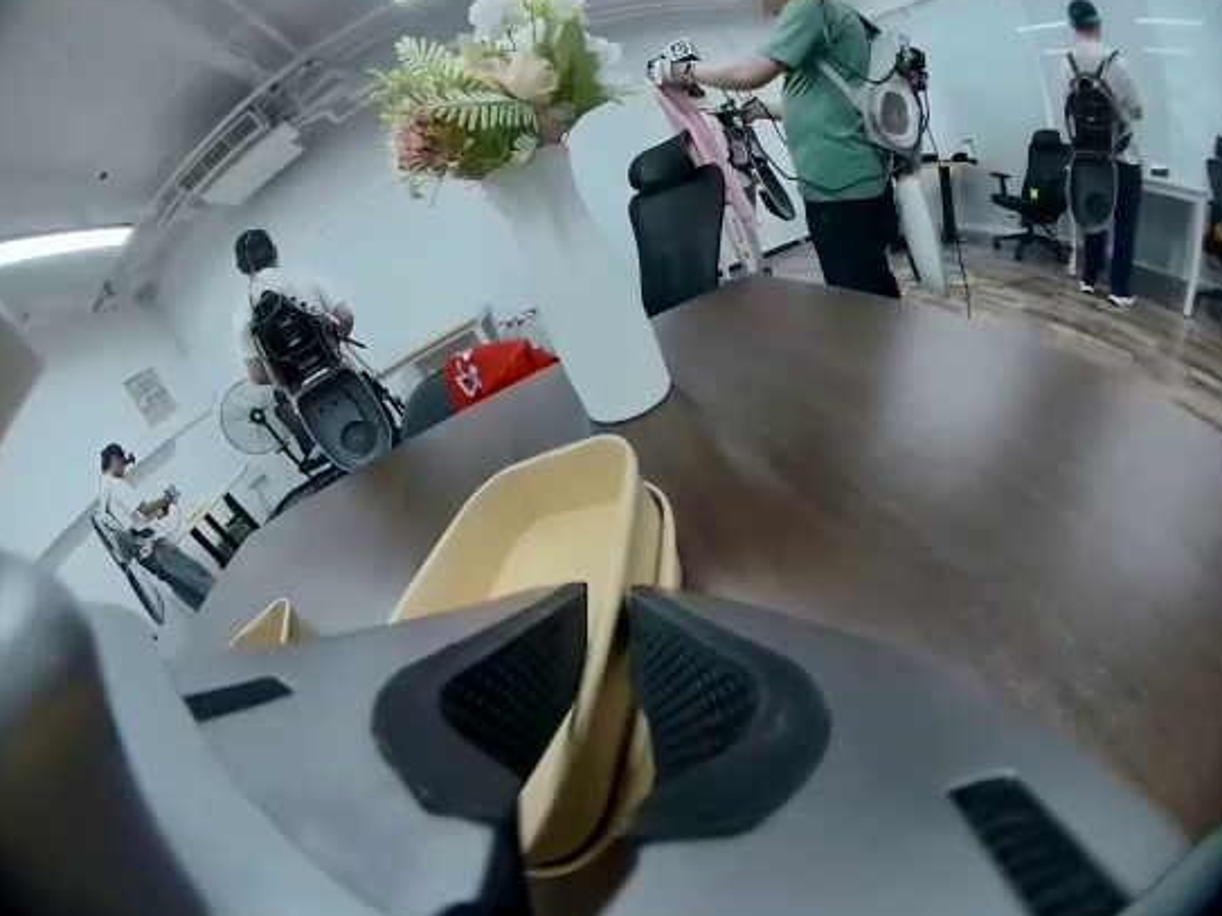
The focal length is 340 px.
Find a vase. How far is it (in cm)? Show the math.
Pixel: (590, 304)
Edge pixels: (537, 304), (627, 264)
Span in pixels = √((627 − 537)² + (304 − 264)²) = 98 px
Physical span ≈ 8.3 cm
Depth = focal length × physical span / span in pixels = 340 × 8.3 / 98 = 28.8 cm
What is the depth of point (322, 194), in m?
2.11
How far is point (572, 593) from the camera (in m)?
0.10
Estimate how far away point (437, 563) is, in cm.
15.0
